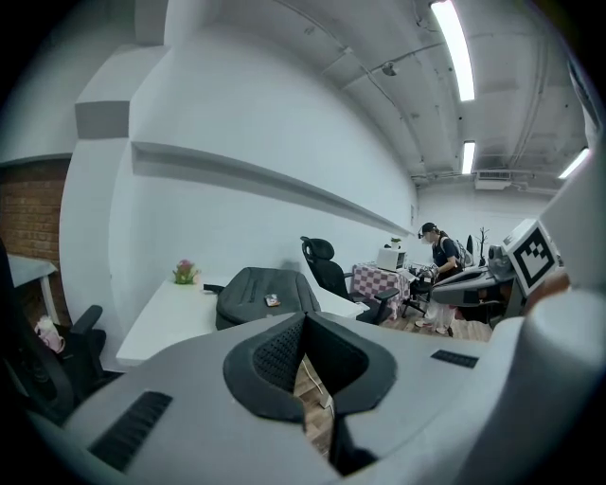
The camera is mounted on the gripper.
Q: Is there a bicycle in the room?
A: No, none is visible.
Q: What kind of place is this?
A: It is an indoor room with white walls, desks and office chairs.
Q: which one is more distant the bag at (x=260, y=295) or point (x=276, y=233)
A: point (x=276, y=233)
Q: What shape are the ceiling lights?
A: Long and narrow
Q: Let me check the distance from the bag at (x=260, y=295) to point (x=337, y=203). Answer in metres.
A: 1.36 m
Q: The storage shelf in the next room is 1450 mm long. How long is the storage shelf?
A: 1450 mm
